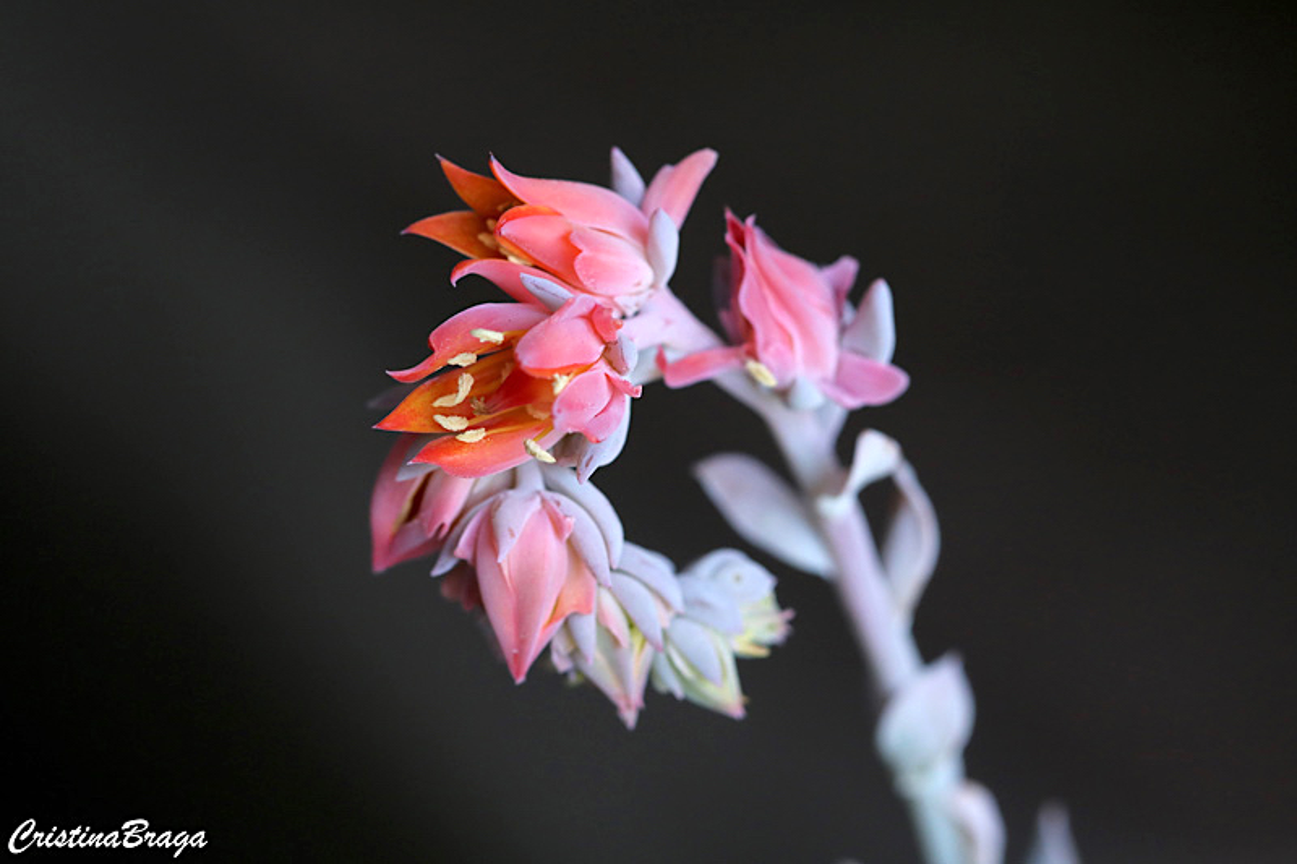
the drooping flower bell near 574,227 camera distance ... 8.1 centimetres
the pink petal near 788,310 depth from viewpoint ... 9.0 centimetres
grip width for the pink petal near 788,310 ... 0.6 centimetres
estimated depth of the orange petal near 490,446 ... 7.8 centimetres
